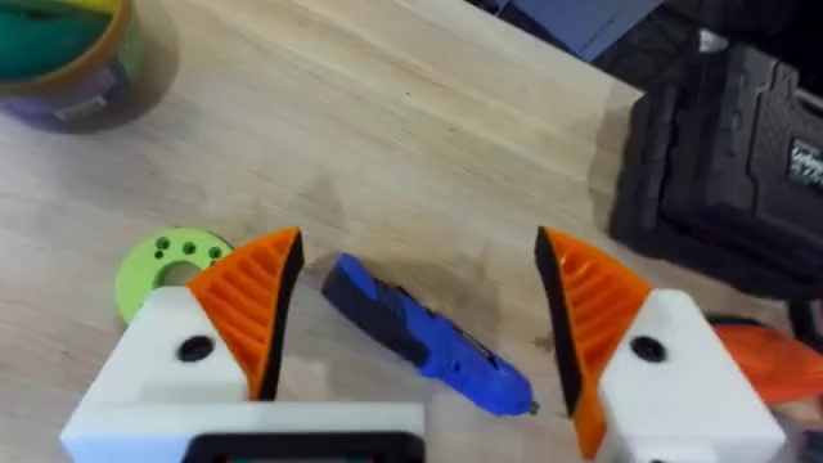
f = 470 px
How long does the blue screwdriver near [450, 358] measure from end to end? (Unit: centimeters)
19.9 centimetres
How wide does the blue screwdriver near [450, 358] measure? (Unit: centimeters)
4.3 centimetres
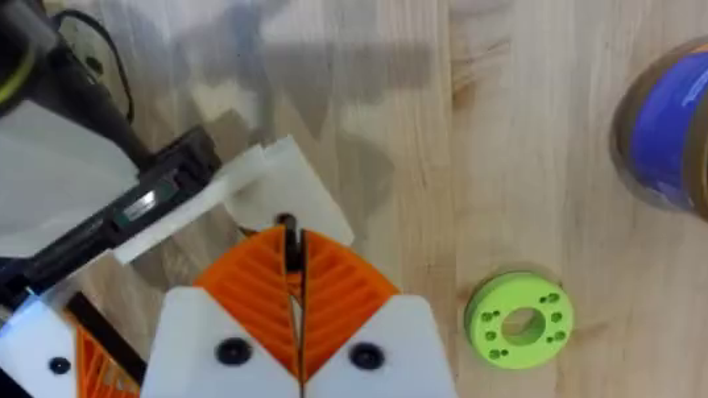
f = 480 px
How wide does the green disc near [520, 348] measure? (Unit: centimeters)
9.0 centimetres
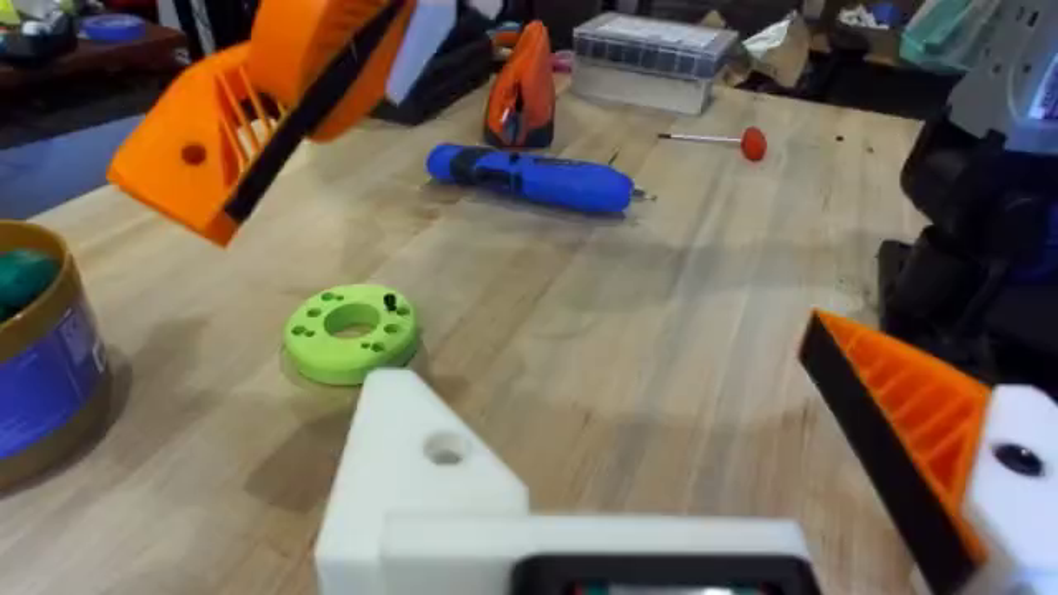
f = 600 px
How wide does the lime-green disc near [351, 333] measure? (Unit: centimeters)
8.6 centimetres
